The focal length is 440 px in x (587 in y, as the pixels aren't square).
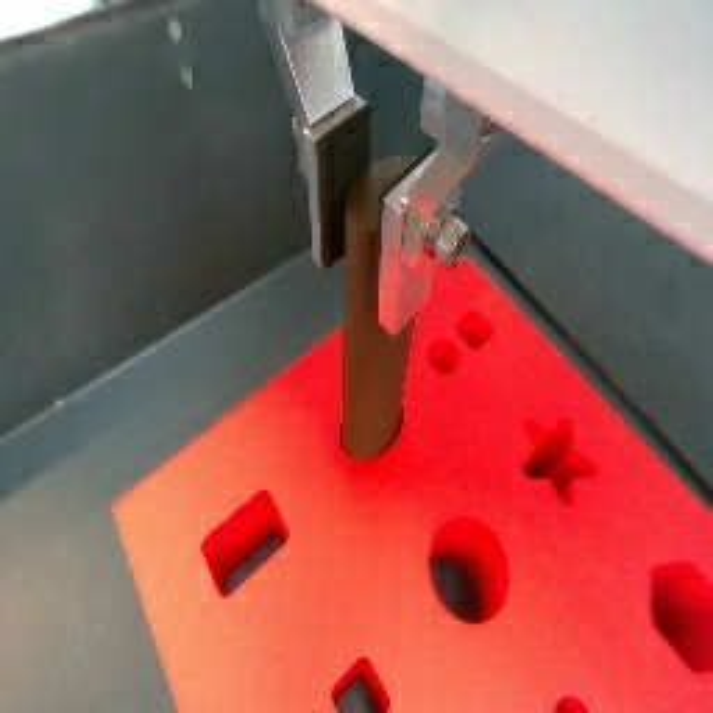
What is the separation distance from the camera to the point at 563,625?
0.183 metres

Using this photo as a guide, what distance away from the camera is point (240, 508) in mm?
205

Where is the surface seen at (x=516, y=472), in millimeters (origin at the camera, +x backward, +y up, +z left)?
(-214, -43, -83)

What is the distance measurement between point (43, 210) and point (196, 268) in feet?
0.297

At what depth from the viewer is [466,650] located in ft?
0.586

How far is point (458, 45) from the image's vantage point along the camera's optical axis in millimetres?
73

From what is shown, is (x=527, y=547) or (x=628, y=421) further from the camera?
(x=628, y=421)

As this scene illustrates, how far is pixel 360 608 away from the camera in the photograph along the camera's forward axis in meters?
0.185

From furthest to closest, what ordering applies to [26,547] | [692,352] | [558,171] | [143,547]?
1. [558,171]
2. [692,352]
3. [26,547]
4. [143,547]

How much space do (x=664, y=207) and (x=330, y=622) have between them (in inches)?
6.54

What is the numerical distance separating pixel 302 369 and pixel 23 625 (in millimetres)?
176

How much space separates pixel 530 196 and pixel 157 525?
0.300m

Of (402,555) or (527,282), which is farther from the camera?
(527,282)

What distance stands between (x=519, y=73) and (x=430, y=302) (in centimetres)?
19.9

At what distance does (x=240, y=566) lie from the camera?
23.6 cm

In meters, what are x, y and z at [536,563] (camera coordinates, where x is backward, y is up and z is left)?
(-0.195, -0.070, -0.085)

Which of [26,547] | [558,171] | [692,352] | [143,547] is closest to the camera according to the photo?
[143,547]

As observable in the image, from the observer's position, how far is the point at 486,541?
207mm

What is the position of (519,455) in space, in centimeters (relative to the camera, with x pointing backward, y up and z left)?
(-21.9, -3.7, -8.6)

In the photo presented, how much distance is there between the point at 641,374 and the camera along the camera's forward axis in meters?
0.281

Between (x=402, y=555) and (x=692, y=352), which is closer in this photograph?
(x=402, y=555)

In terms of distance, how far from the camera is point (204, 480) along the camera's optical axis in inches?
8.27

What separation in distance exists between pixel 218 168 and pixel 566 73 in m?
0.260
